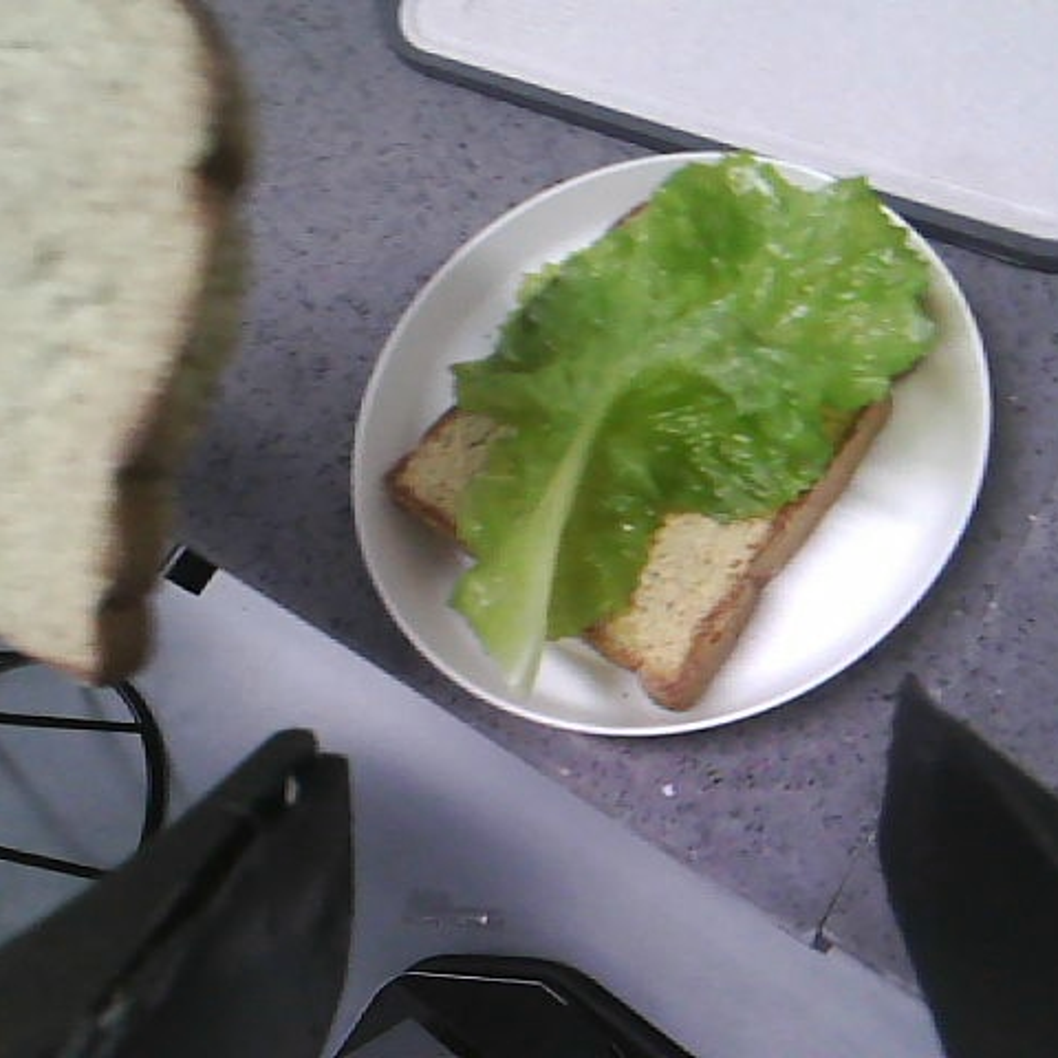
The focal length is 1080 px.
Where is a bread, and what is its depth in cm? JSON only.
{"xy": [69, 137], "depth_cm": 19.7}
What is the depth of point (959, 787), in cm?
9.4
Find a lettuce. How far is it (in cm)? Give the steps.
Position in the image: (666, 373)
Edges: (460, 533), (891, 222)
Span in the image = sqrt((891 - 460)**2 + (533 - 222)**2) = 531 px
Physical span ~ 14.0 cm
Depth = focal length * physical span / span in the image = 1080 * 14.0 / 531 = 28.5 cm
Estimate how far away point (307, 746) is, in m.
0.11
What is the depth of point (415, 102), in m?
0.42
